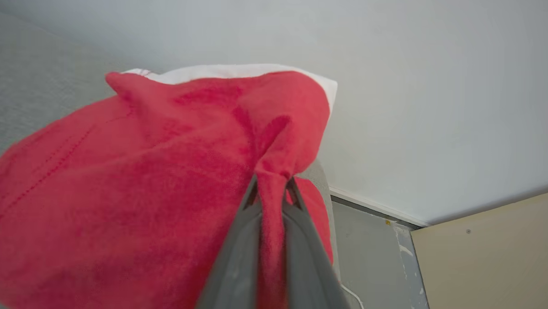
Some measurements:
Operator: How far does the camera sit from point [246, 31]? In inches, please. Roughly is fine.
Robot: The z-distance from the camera to point [246, 31] is 14 in.
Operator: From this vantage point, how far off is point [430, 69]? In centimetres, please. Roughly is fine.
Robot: The z-distance from the camera to point [430, 69] is 37 cm.
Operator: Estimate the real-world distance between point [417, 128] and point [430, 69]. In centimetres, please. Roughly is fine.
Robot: From point [417, 128] to point [430, 69] it is 14 cm.
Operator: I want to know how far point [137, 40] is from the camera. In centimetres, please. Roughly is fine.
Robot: The camera is separated from point [137, 40] by 37 cm.
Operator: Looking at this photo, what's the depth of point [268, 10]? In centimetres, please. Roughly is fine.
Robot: The distance between the lens and point [268, 10] is 32 cm.
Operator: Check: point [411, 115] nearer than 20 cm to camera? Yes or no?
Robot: No.
